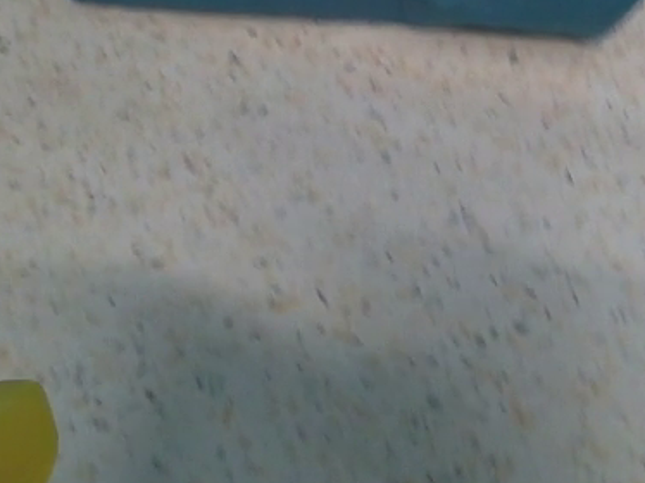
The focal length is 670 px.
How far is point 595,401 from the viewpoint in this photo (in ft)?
0.568

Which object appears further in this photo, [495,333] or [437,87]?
[437,87]

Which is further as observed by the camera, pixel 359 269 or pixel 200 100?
pixel 200 100

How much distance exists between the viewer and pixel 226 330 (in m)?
0.187

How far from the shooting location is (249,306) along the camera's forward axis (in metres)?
0.191

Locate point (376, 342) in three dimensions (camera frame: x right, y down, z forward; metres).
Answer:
(0.015, 0.027, 0.184)

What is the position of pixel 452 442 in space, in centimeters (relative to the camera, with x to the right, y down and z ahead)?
(3.2, 4.9, 16.9)

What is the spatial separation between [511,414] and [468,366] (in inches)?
0.63

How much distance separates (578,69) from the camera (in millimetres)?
238

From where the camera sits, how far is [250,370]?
0.181m

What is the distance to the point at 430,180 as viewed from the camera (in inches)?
8.37

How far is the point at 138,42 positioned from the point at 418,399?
16.5 cm

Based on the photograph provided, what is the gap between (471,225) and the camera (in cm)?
20.3

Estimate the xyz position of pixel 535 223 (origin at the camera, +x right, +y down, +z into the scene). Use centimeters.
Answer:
(6.5, -0.6, 20.3)

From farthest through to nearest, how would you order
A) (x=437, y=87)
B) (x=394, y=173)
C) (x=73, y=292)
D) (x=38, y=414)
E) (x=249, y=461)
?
1. (x=437, y=87)
2. (x=394, y=173)
3. (x=73, y=292)
4. (x=249, y=461)
5. (x=38, y=414)

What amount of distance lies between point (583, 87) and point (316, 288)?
0.126 metres

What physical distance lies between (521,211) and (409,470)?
3.37 inches

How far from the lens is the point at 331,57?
9.56 inches

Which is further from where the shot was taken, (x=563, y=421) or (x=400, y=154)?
(x=400, y=154)

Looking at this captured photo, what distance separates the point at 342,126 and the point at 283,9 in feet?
0.190

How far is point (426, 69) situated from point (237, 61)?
69 mm

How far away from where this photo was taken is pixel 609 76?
23.7cm

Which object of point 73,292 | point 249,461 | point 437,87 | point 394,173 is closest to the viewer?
point 249,461
